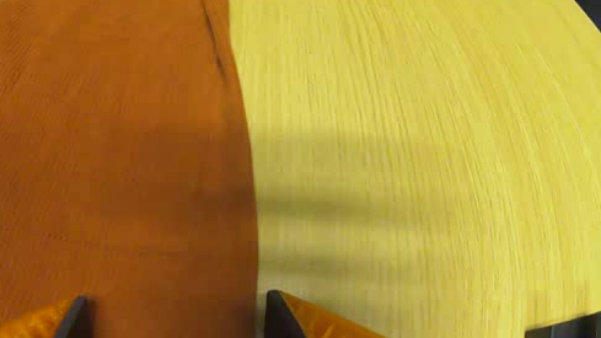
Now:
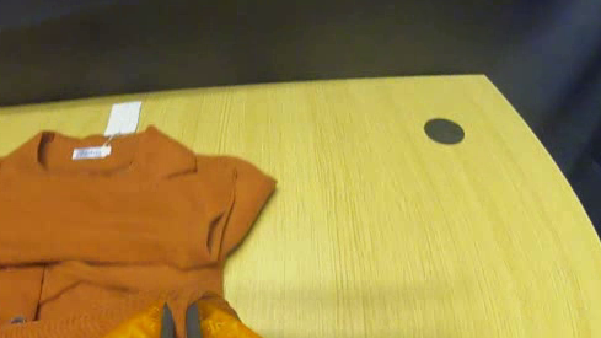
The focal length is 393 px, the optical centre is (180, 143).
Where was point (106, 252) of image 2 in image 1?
out of view
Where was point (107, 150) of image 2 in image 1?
out of view
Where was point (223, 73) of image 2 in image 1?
out of view
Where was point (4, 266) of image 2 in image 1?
out of view
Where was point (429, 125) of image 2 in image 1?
out of view
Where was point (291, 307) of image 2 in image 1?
out of view
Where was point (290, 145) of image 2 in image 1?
out of view
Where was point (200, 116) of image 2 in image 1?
out of view
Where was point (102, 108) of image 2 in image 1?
out of view
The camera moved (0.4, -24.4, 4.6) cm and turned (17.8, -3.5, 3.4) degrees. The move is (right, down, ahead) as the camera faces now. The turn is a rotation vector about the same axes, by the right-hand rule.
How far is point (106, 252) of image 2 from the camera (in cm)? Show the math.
Match in image 1: out of view, so can't triangulate
Estimated depth ~ 35.0 cm
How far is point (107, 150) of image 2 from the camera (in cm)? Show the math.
Match in image 1: out of view, so can't triangulate
Estimated depth ~ 50.3 cm
